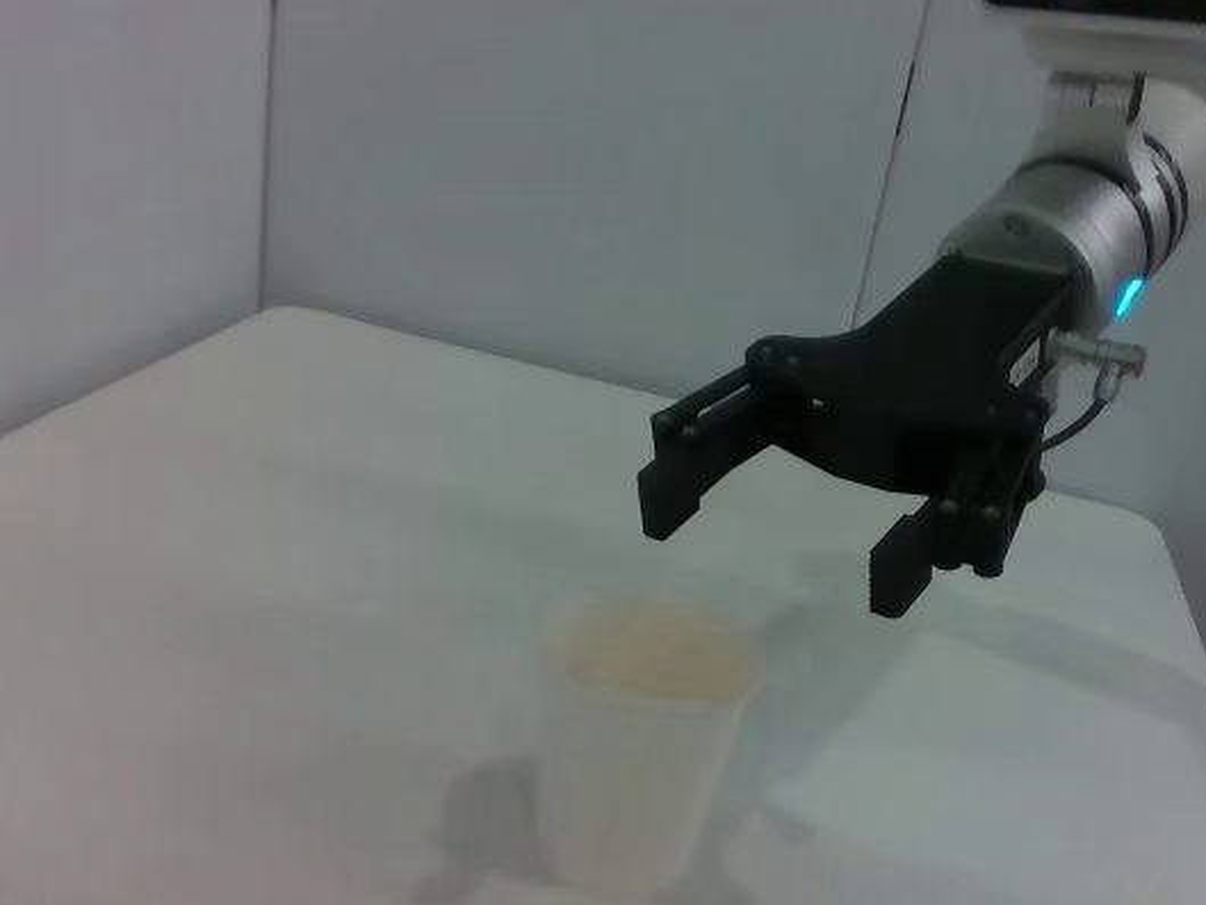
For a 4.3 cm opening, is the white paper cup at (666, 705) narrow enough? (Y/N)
N.
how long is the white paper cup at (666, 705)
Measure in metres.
About 0.096 m.
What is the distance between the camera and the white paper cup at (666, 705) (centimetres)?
About 40.6 cm.
